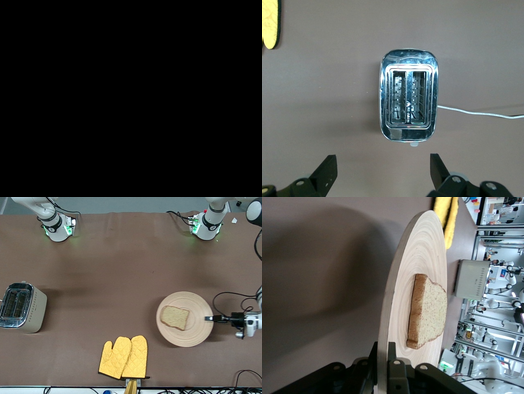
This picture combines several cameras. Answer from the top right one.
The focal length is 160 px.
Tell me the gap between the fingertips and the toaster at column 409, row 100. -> 26.3 centimeters.
